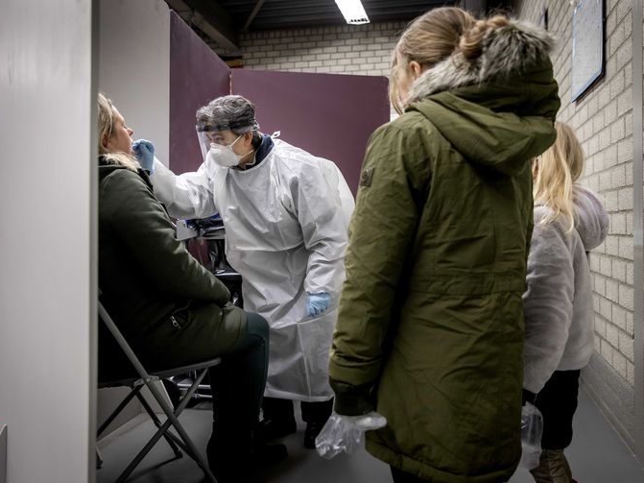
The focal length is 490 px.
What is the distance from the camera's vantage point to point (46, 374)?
1084 mm

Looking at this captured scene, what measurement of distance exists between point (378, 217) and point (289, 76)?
332cm

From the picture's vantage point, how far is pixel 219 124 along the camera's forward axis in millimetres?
2014

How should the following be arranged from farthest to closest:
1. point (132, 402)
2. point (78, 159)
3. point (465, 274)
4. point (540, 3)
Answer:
point (540, 3) > point (132, 402) > point (78, 159) > point (465, 274)

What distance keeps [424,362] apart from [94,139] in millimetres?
797

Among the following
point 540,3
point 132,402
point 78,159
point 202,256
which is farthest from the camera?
point 540,3

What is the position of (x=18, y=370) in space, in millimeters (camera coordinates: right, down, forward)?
(-691, 294, 1135)

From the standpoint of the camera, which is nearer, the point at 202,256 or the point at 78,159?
the point at 78,159

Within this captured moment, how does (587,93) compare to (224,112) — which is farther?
(587,93)

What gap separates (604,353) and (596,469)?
69 centimetres

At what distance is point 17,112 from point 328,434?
967mm

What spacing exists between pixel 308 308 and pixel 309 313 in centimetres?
2

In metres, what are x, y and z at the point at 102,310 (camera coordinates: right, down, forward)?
(-0.57, 0.18, 1.28)

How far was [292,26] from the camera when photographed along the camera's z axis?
6.57 metres

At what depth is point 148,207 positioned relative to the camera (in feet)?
4.49

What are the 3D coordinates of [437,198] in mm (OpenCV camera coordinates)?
(192, -72, 802)

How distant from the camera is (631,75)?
1.88 meters

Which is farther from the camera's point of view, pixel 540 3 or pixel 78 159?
pixel 540 3

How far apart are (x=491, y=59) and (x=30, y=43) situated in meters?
0.97

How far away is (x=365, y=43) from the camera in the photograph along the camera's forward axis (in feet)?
21.1

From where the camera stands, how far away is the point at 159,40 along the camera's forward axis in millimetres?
2460

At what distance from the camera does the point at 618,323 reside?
2.13m

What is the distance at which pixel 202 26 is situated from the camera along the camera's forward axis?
5.77 m
